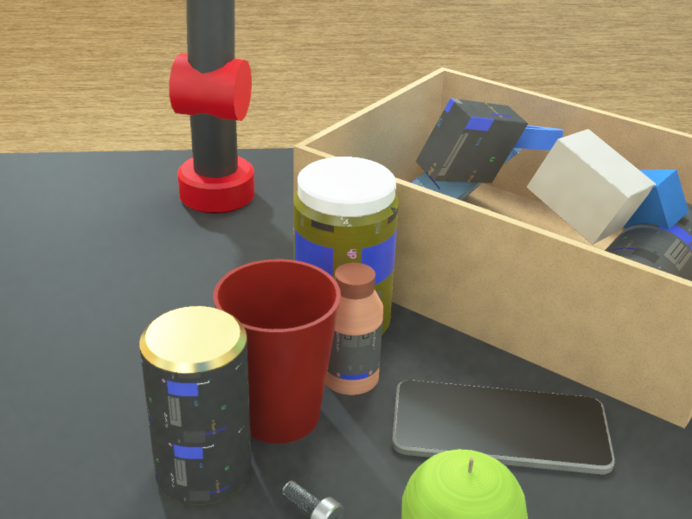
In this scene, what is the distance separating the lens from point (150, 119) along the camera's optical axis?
8.531ft

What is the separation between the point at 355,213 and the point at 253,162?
38.4 cm

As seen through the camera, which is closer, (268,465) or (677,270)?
(268,465)

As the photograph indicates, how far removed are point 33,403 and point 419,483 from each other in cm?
31.4

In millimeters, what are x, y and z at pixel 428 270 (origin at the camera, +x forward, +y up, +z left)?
(751, -9, -71)

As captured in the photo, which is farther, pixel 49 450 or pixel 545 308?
pixel 545 308

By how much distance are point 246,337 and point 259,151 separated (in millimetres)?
503

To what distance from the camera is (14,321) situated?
0.751 meters

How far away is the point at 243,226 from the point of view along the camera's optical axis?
0.898 meters

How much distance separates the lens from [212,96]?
852mm

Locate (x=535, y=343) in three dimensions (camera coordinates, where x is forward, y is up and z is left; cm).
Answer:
(71.6, -6.9, -15.5)

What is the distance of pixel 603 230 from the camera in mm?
725

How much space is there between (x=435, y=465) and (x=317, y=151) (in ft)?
1.102

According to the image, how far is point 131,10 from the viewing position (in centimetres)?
347.3

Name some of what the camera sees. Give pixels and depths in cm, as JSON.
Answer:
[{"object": "cup", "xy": [285, 353], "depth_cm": 58.1}, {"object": "phone", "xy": [503, 426], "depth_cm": 65.0}]

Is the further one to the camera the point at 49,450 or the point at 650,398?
the point at 650,398

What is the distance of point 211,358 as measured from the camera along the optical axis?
0.527 metres

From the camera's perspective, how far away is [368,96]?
280.6 centimetres
